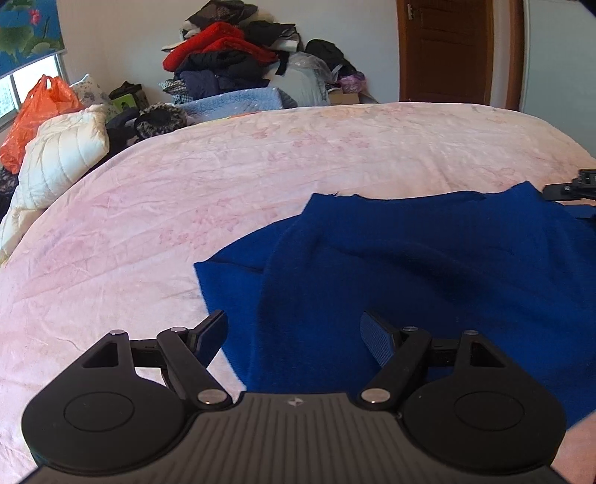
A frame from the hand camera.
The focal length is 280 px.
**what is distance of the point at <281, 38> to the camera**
The distance between the lens and the point at <281, 38> is 1471 mm.

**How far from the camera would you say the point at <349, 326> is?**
Looking through the camera, the point at <349, 326> is about 180 mm away.

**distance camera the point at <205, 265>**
By my estimate, the point at <205, 265> is 234 mm from the camera.

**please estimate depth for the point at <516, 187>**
Measured from the camera, the point at <516, 187> is 281 mm away.

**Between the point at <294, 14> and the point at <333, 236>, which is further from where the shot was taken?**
Of the point at <333, 236> and the point at <294, 14>, the more distant from the viewpoint is the point at <294, 14>.

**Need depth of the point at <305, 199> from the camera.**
The point at <305, 199> appears at a camera distance of 318 mm.

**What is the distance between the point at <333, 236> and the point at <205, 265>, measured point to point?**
The distance of the point at <333, 236> from the point at <205, 265> is about 117 mm.

